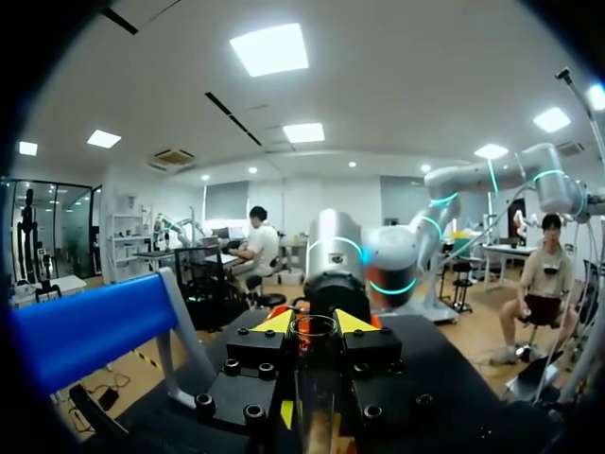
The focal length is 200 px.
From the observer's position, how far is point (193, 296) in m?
1.43

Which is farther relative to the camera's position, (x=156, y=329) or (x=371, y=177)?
(x=371, y=177)

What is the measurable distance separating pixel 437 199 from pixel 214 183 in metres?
6.18

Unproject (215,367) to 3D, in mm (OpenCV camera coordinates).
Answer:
(-230, 309, 360)

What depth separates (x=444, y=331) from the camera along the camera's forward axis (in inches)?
64.09

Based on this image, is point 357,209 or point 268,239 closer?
point 268,239

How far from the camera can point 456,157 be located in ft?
10.88

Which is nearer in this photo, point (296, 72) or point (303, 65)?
point (303, 65)

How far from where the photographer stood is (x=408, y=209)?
16.615 ft

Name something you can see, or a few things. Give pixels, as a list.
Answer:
- test tube (317, 392)

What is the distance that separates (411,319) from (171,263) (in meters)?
4.96

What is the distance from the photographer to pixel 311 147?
356.5cm

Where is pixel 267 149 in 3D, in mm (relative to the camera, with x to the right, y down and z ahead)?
(-869, -1692, 3594)

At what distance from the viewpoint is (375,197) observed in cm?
510.5

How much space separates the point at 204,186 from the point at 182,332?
666.3 centimetres

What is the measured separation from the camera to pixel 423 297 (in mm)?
2440

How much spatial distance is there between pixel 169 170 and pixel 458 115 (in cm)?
578.6

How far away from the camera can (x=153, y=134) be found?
6.828 feet
